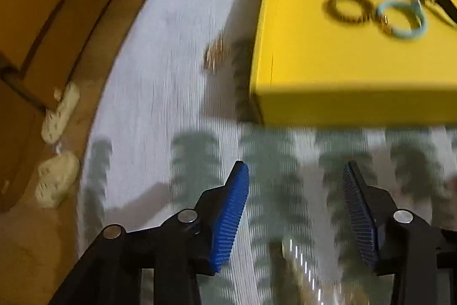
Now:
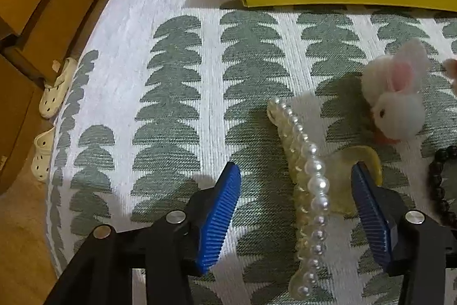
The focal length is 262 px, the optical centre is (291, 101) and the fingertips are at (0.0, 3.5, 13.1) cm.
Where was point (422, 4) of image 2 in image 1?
[436, 121]
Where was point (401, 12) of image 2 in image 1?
[415, 123]
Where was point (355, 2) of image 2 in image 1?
[372, 124]
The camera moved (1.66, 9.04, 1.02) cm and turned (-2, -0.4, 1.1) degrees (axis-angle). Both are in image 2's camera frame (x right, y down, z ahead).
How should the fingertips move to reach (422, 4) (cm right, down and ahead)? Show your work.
Same point in image 1: (436, 121)
Lens distortion: too large to triangulate
Depth by eye ≈ 19.2 cm
Right of the camera ≈ 11.1 cm
Down from the camera ≈ -8.2 cm
From the fingertips = (right, down, depth) − fingertips = (11.1, -8.2, 19.2) − (0.0, 3.5, 13.1) = (11.1, -11.7, 6.1) cm
Would closing now pinch that exact spot? no
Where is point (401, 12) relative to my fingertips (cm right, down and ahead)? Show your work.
Same point in image 1: (415, 123)
Lens distortion: too large to triangulate
Depth by eye ≈ 20.9 cm
Right of the camera ≈ 9.8 cm
Down from the camera ≈ -8.0 cm
From the fingertips = (right, down, depth) − fingertips = (9.8, -8.0, 20.9) − (0.0, 3.5, 13.1) = (9.8, -11.5, 7.8) cm
Would closing now pinch that exact spot? no
